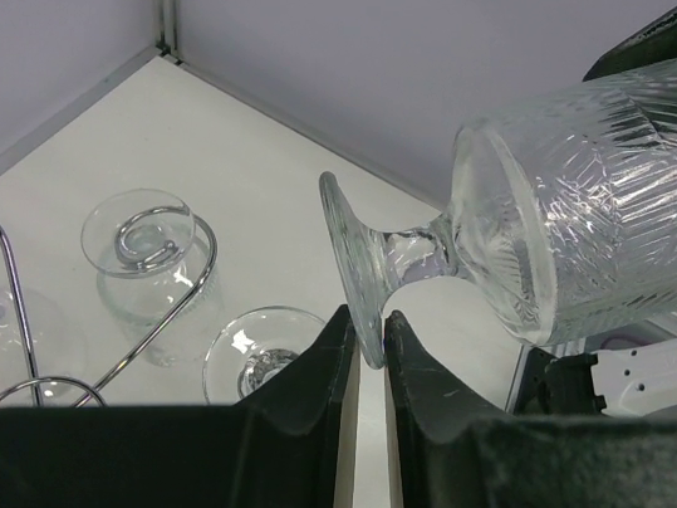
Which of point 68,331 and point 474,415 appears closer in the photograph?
point 474,415

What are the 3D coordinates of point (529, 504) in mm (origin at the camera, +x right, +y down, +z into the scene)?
(12, 15, 29)

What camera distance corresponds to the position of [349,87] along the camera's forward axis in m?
0.75

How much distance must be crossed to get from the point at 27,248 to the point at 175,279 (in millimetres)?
430

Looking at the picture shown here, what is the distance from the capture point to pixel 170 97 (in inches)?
29.72

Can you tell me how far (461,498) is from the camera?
0.04 m

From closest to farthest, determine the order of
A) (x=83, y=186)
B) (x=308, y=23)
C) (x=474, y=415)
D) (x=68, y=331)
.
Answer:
(x=474, y=415) < (x=68, y=331) < (x=83, y=186) < (x=308, y=23)

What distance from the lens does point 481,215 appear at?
123 millimetres

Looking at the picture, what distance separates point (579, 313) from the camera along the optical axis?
0.11 meters

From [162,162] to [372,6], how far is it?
35.3 centimetres

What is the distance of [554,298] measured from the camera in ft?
0.36

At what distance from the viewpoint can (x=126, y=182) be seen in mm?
662

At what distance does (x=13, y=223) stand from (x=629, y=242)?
0.67 m

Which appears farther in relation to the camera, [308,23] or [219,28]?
[219,28]

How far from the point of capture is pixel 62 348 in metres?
0.54

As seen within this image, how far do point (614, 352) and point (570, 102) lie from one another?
0.46 m

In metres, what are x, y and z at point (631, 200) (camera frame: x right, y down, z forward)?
(0.067, -0.012, 0.108)

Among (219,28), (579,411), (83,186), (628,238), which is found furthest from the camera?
(219,28)

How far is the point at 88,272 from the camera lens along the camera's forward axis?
58.8 cm

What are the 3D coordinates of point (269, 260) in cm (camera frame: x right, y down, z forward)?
(-9.0, 0.9, 65.2)

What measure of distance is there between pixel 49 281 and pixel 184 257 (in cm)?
39.7

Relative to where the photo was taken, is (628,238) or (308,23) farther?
(308,23)

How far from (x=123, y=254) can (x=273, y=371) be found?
0.323 ft
